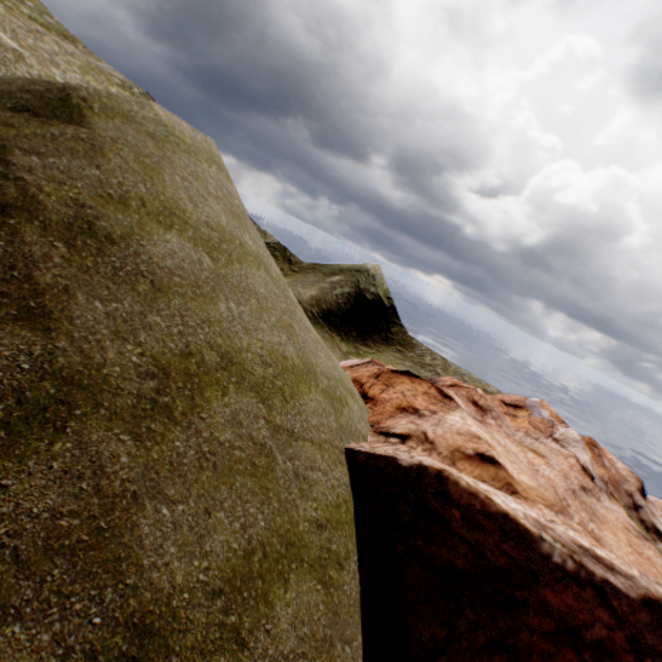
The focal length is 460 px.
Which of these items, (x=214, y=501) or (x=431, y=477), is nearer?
(x=214, y=501)

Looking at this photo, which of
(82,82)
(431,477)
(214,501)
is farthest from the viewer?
(82,82)

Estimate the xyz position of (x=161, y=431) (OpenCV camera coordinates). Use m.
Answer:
(-2.76, 1.68, 7.37)

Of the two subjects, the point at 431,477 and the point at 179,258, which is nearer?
the point at 179,258

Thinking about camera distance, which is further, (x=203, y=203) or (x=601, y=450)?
(x=601, y=450)

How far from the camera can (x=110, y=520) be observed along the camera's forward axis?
243 inches

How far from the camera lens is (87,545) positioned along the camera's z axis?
5.87 meters

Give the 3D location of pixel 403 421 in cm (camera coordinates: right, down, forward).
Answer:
(223, 284, 1382)

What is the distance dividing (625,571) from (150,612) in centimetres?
1068

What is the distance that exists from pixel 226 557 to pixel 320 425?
14.0ft

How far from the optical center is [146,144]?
36.2 feet

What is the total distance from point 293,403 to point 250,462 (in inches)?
86.6

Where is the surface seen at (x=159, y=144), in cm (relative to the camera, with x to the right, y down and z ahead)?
(-415, -443, 1161)

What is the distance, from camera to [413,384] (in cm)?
1652

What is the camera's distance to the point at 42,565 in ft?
17.9

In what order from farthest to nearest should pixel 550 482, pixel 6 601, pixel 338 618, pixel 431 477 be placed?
pixel 550 482
pixel 431 477
pixel 338 618
pixel 6 601

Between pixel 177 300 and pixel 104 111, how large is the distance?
5.25 meters

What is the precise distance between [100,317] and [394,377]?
37.1ft

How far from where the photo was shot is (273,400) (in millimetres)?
9775

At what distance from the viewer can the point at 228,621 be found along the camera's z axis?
6730mm

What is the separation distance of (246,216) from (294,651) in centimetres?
1101

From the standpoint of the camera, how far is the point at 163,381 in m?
7.84

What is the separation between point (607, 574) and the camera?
33.2 feet
